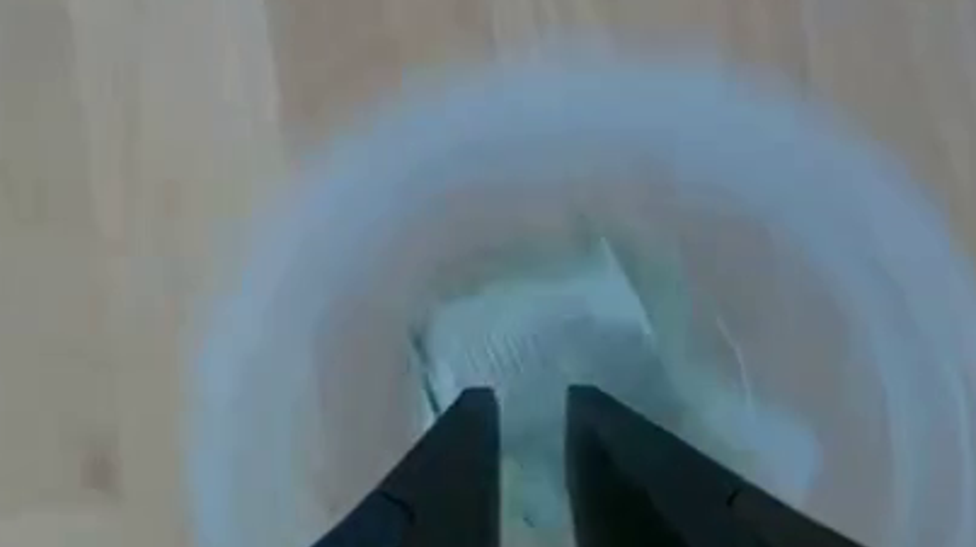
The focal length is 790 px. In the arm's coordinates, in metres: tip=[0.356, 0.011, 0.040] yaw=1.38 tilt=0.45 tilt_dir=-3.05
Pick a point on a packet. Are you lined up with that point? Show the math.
Packet: pixel (534, 335)
Going straight down, the gripper lands at: (535, 392)
Gap right in the picture ≈ 0.000 m
Gap up in the picture ≈ 0.011 m
Picture right, in the arm's axes = (cos(yaw), sin(yaw)) = (cos(1.38), sin(1.38)) = (0.190, 0.982)
Picture up, in the arm's axes = (-sin(yaw), cos(yaw)) = (-0.982, 0.190)
Move = gap right · picture right + gap up · picture up = 0.000 · (0.190, 0.982) + 0.011 · (-0.982, 0.190) = (-0.011, 0.002) m
Target = tip + move = (0.356, 0.011) + (-0.011, 0.002) = (0.345, 0.013) m
Length of the move = √((-0.011)² + 0.002²) = 0.011 m
Lined up (within 0.02 m)? 0.011 < 0.02, so yes
